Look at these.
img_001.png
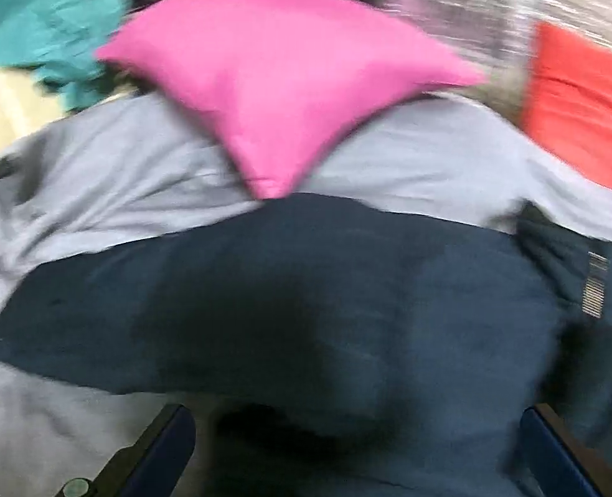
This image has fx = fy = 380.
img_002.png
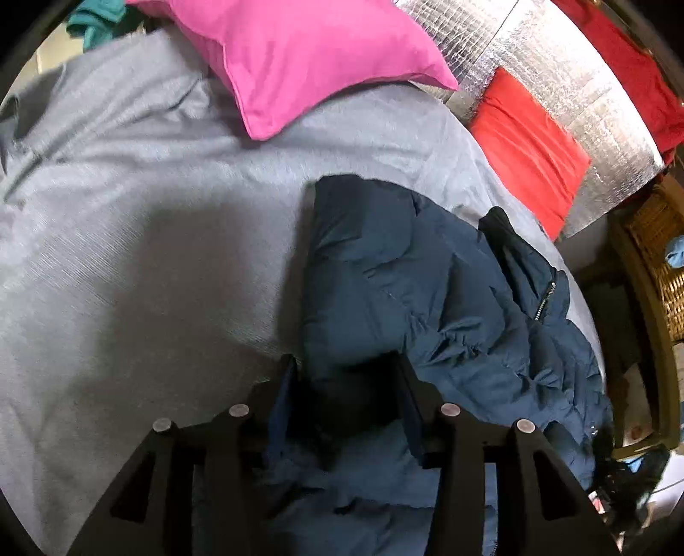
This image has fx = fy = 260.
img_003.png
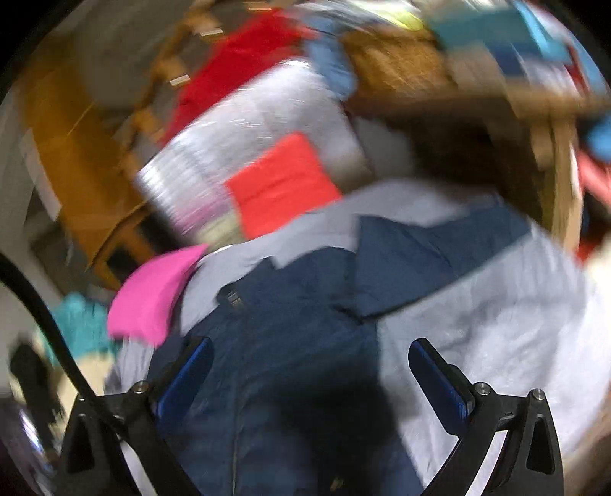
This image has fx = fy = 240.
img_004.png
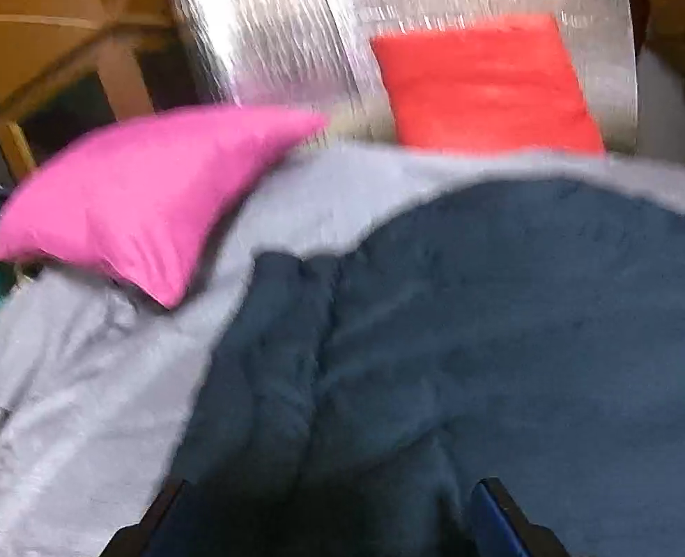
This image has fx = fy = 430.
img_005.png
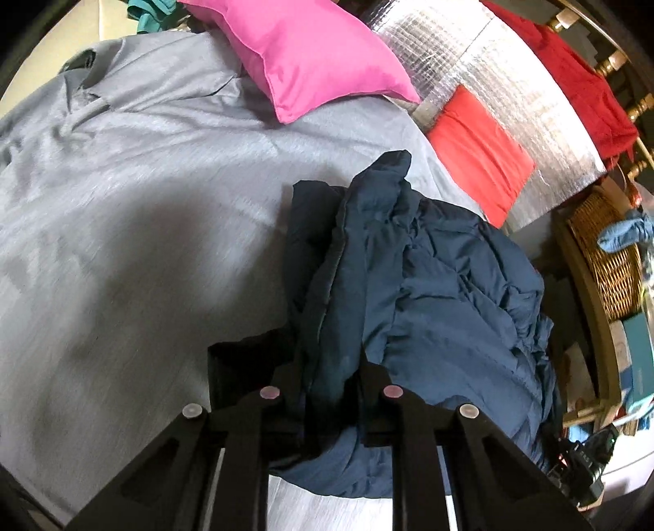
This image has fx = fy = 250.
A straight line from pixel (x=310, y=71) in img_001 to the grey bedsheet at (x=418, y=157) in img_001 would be 17.0 centimetres long.
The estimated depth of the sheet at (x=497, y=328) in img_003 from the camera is 20.8 centimetres.
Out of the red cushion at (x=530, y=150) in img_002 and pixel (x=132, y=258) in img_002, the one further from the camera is the red cushion at (x=530, y=150) in img_002.
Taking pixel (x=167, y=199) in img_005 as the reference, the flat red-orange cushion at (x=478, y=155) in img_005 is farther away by 42.7 centimetres.
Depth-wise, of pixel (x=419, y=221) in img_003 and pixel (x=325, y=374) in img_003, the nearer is pixel (x=325, y=374) in img_003.
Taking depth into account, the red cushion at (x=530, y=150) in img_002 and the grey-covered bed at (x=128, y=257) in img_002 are 77.0 centimetres apart.
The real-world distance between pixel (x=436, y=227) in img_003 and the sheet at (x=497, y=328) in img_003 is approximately 20.8 centimetres.
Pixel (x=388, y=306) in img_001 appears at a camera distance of 20.7 centimetres.
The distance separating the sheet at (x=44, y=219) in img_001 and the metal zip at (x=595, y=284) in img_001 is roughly 56.2 centimetres.
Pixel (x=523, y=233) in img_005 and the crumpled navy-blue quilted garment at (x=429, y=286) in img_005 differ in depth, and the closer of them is the crumpled navy-blue quilted garment at (x=429, y=286) in img_005.
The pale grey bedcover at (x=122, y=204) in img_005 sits 14.9 centimetres from the camera.
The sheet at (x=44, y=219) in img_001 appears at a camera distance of 35.7 centimetres.
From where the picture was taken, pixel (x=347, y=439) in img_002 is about 9.8 centimetres away.
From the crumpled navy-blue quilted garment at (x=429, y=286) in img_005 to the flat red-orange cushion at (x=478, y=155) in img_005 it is 68.7 centimetres.
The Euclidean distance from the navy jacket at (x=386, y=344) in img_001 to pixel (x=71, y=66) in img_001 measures 55.2 centimetres.
